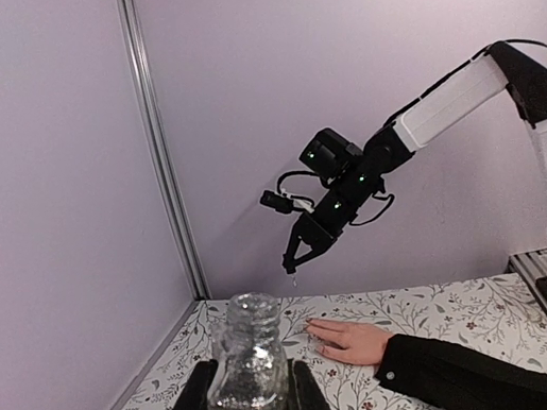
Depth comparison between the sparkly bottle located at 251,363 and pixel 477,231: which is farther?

pixel 477,231

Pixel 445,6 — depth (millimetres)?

~561 mm

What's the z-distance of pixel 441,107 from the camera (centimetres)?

~45.0 cm

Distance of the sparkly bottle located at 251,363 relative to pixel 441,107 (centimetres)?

~47.2 cm

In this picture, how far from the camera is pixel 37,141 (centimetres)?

~44.9 cm

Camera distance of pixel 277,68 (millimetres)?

~668 mm

